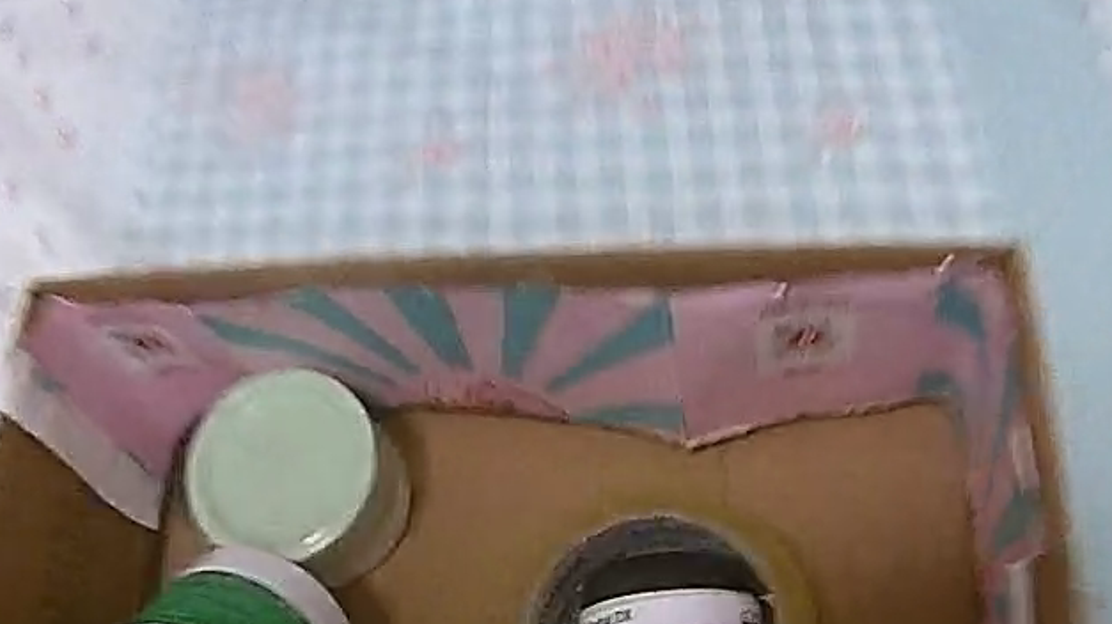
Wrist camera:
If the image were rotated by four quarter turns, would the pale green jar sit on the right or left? Left.
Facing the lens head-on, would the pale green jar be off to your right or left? Right.
